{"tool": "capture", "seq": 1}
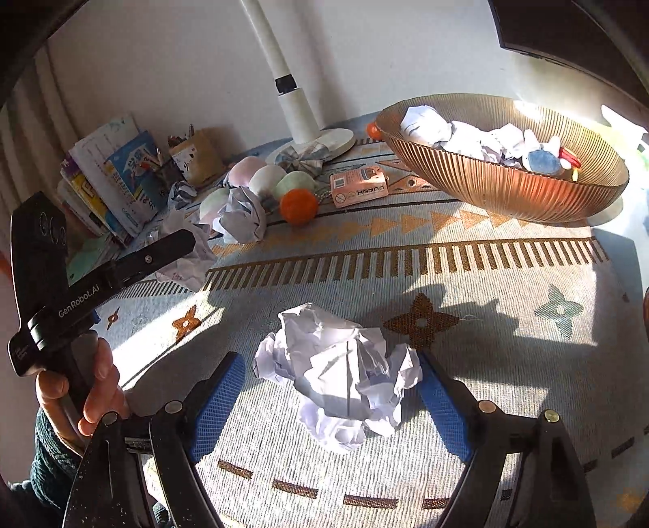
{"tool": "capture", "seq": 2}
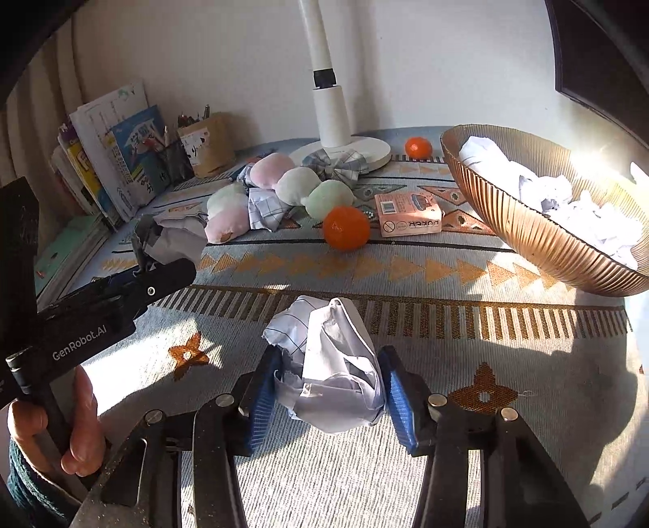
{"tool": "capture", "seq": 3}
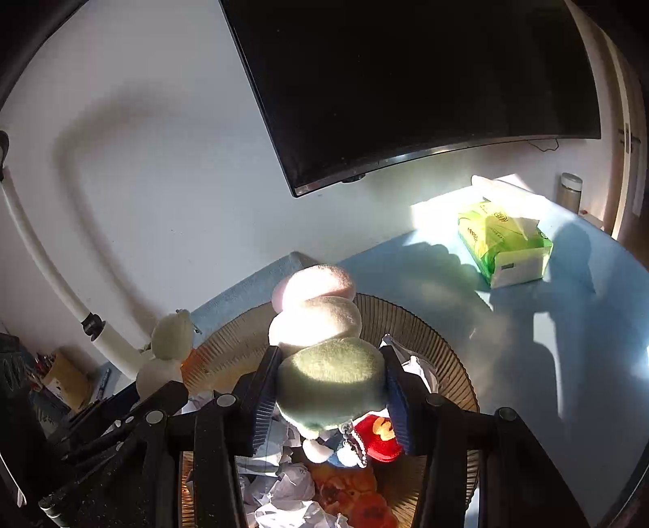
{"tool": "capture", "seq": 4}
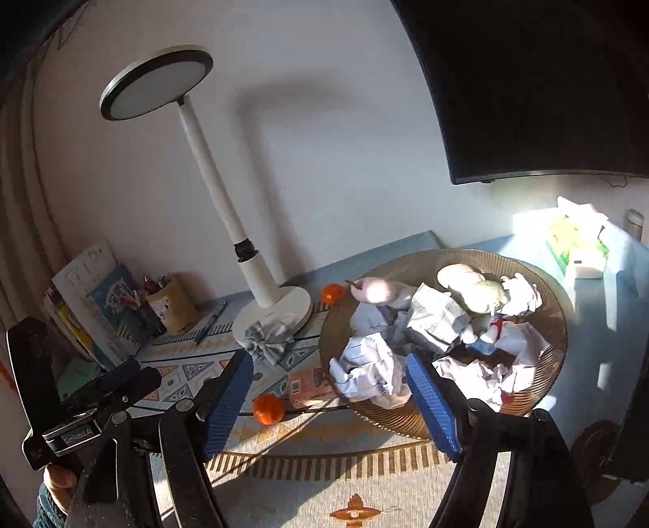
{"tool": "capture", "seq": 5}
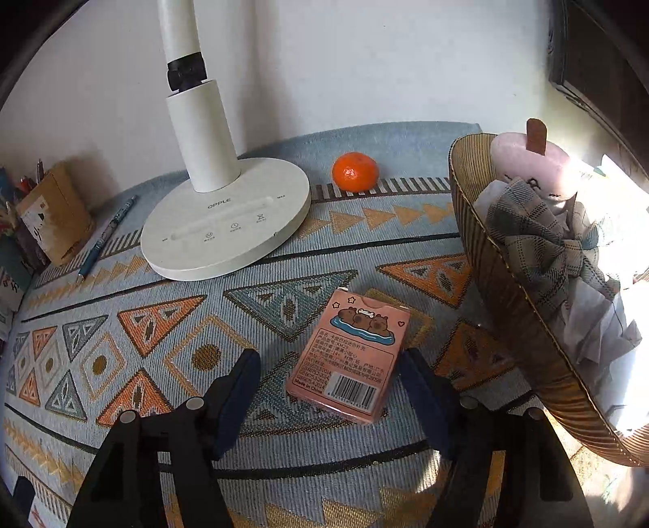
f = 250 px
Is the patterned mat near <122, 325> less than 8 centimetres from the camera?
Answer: no
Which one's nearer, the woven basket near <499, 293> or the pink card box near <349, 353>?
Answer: the woven basket
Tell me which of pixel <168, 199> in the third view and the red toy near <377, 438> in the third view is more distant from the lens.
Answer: pixel <168, 199> in the third view
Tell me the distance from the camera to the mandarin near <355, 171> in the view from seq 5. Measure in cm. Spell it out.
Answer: nineteen centimetres
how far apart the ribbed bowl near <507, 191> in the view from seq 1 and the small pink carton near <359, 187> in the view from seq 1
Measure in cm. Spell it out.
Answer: fourteen centimetres
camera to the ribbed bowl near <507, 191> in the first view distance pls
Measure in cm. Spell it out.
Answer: twelve centimetres
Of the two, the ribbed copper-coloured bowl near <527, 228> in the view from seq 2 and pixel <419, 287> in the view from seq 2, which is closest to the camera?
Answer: the ribbed copper-coloured bowl near <527, 228> in the view from seq 2
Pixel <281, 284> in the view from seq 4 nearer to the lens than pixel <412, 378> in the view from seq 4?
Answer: no
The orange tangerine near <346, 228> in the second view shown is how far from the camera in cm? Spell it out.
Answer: nineteen centimetres
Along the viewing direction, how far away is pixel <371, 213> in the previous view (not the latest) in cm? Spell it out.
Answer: forty-five centimetres
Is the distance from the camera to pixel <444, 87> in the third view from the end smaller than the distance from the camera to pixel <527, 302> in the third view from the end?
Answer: yes
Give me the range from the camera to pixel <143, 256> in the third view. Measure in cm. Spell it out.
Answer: thirty centimetres
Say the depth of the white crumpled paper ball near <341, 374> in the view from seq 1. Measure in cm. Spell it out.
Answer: nine centimetres
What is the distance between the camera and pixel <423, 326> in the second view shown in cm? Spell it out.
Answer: fifteen centimetres
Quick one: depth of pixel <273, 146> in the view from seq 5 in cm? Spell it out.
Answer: twenty-five centimetres
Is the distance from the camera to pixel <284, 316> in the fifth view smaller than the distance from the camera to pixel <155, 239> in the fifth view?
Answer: yes
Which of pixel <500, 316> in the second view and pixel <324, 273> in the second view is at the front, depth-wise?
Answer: pixel <500, 316> in the second view
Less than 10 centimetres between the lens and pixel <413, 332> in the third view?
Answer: no
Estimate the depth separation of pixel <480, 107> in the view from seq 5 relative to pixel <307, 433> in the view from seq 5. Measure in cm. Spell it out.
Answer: twelve centimetres
